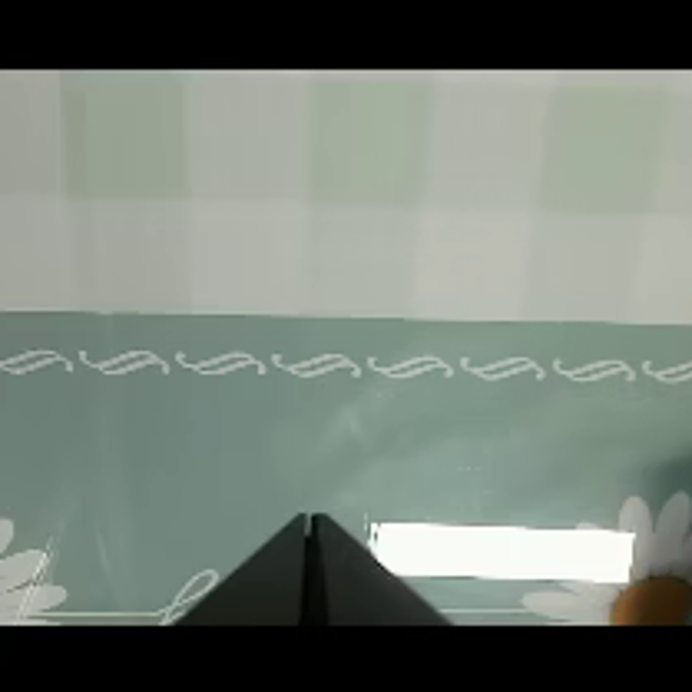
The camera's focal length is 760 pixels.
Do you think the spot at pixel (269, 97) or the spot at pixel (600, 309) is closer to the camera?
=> spot at pixel (269, 97)
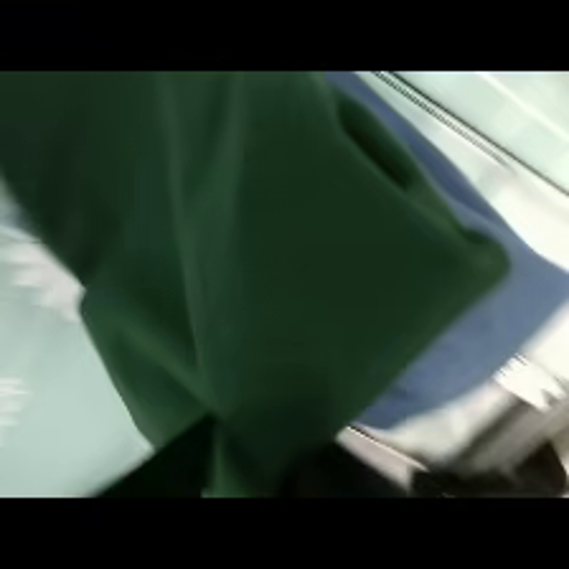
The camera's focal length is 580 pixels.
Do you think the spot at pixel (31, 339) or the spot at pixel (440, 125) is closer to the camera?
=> spot at pixel (440, 125)
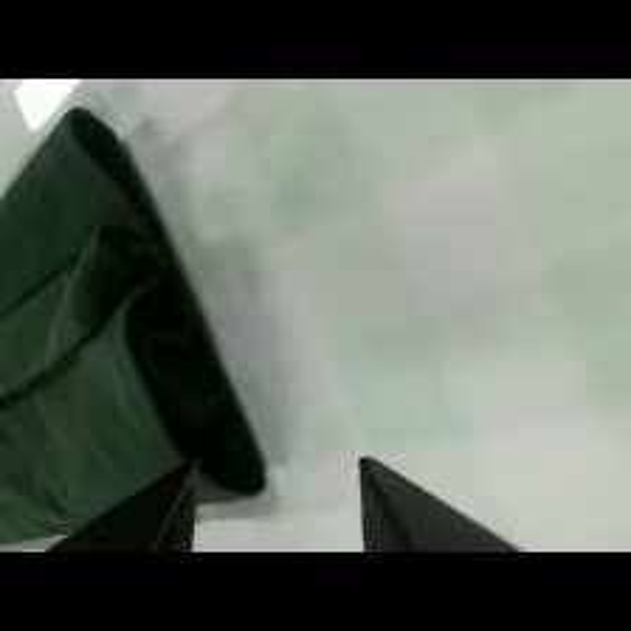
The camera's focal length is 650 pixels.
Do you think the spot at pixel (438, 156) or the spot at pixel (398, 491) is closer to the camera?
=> spot at pixel (398, 491)
